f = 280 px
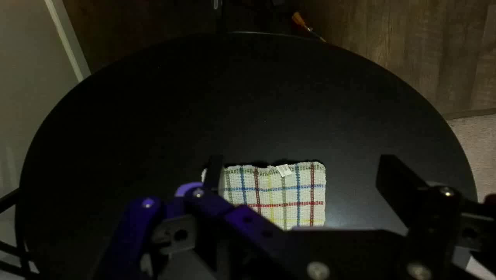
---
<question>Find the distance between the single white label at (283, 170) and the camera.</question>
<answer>57.4 centimeters</answer>
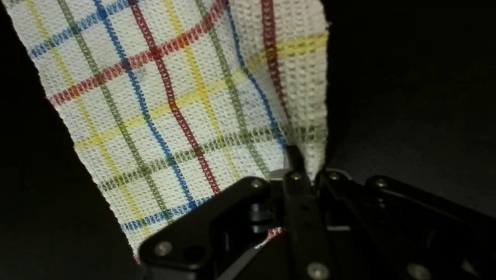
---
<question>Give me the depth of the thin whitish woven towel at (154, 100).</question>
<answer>21.0 centimeters</answer>
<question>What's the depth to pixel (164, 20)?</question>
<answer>19.0 centimeters</answer>
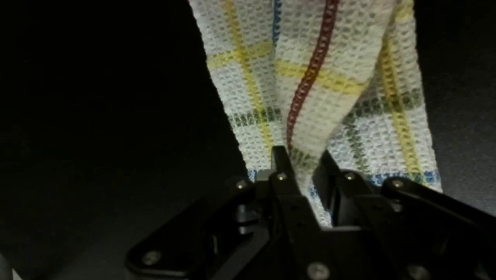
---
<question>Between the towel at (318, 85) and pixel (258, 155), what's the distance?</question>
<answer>7.6 centimeters</answer>
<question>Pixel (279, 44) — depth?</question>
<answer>15.1 centimeters</answer>
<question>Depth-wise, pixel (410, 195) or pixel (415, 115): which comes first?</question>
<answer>pixel (410, 195)</answer>
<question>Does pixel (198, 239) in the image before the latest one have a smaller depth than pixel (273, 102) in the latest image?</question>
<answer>yep</answer>
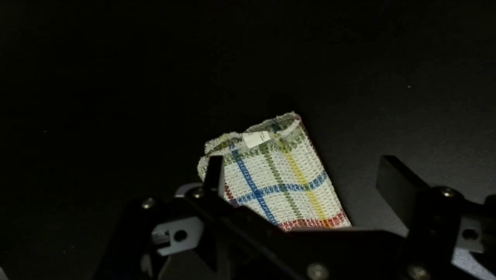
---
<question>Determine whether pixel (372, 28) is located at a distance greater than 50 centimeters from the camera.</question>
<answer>nope</answer>
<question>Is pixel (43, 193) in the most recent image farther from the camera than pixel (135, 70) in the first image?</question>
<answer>nope</answer>
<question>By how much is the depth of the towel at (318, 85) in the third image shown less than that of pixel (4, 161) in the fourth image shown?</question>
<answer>27.4 centimeters</answer>
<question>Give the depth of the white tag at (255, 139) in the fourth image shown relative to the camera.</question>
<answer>27.5 centimeters</answer>
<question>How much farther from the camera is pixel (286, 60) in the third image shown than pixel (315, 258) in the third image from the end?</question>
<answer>7.7 centimeters</answer>
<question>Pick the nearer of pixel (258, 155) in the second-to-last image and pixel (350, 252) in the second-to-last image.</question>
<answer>pixel (350, 252) in the second-to-last image</answer>
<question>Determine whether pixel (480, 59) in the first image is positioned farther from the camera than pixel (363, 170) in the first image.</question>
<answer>yep</answer>
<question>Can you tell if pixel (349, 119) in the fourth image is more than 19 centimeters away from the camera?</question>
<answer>yep</answer>
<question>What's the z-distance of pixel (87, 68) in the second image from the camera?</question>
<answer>21.3 centimeters</answer>
